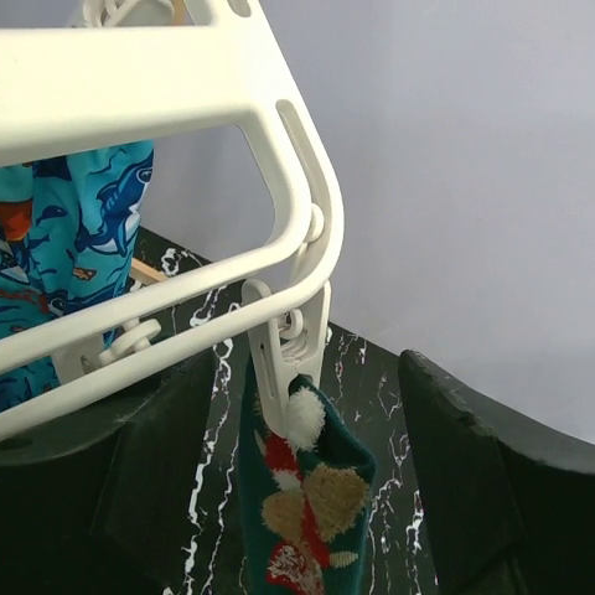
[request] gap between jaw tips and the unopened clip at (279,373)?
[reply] 0.4 in
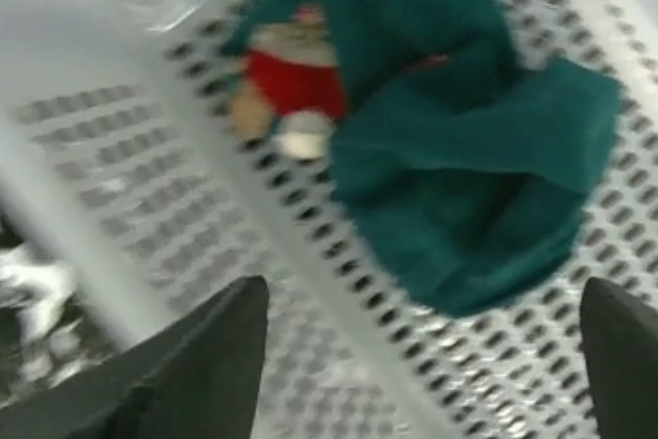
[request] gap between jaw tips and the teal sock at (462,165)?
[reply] 4.3 in
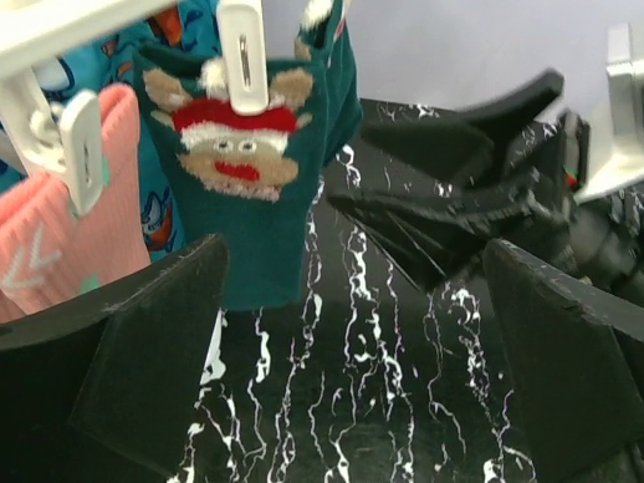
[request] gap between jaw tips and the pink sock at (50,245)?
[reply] 3.8 in
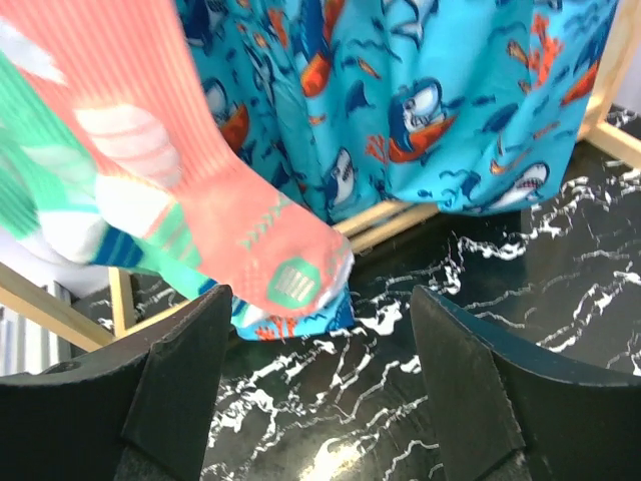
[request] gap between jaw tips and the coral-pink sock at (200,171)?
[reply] 5.1 in
